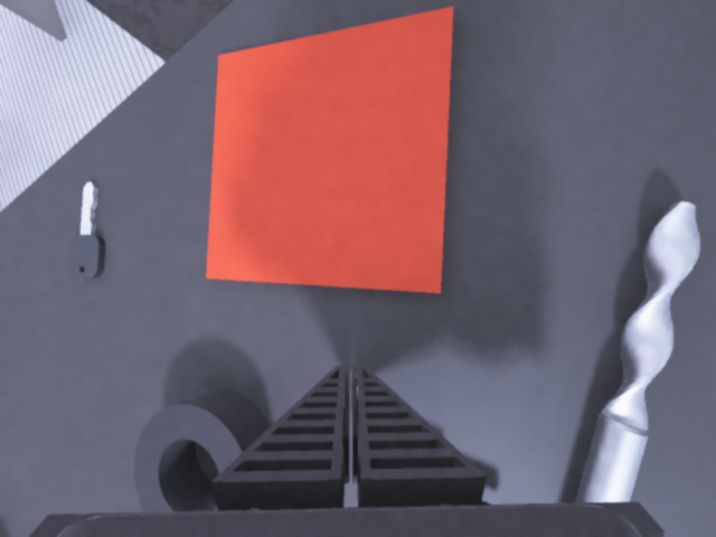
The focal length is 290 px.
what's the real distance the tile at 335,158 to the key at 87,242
0.150 m
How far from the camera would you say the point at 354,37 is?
0.118 m
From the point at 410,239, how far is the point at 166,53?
1.666 m
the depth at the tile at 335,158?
0.119 m
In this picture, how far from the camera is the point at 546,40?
0.101 m
